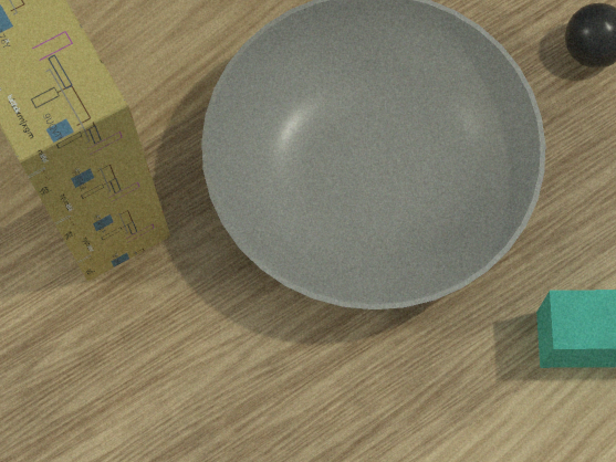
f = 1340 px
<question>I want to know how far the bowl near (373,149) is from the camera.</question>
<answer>About 0.822 meters</answer>
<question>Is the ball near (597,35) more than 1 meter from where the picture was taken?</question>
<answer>No</answer>
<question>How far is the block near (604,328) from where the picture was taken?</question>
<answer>About 0.742 meters</answer>
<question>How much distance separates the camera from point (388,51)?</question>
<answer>About 0.827 meters</answer>
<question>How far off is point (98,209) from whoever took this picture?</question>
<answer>About 0.713 meters</answer>
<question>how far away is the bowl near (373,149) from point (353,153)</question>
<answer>About 0.012 meters</answer>
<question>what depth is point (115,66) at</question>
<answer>About 0.846 meters</answer>
